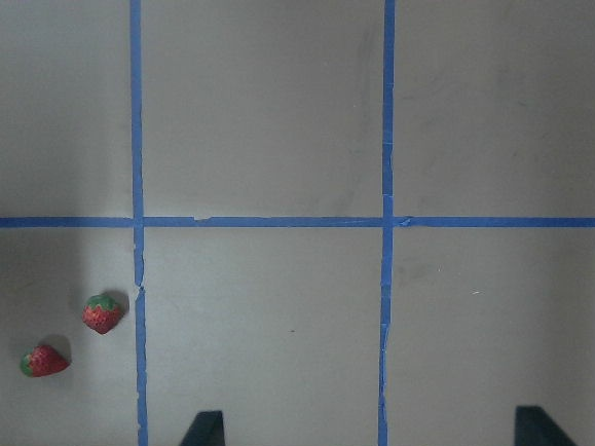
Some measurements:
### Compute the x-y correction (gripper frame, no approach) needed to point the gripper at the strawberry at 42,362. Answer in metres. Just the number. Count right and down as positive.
(-0.286, 0.079)

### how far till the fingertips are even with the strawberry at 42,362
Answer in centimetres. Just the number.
27.7

